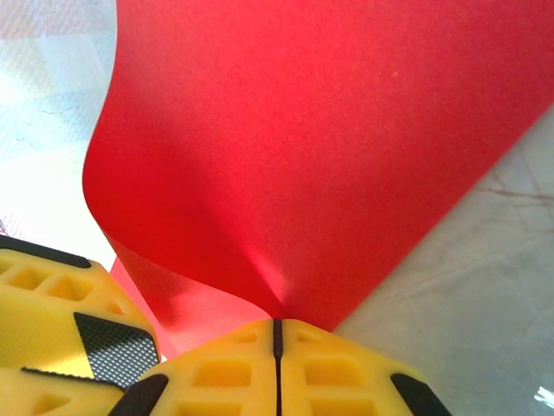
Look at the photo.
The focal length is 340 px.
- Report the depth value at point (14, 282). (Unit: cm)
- around 9.5 cm
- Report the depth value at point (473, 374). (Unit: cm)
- around 6.5 cm
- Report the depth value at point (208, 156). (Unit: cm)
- around 9.0 cm
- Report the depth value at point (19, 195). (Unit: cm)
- around 31.6 cm
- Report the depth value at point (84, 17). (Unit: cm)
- around 10.3 cm
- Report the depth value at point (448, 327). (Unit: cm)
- around 6.4 cm
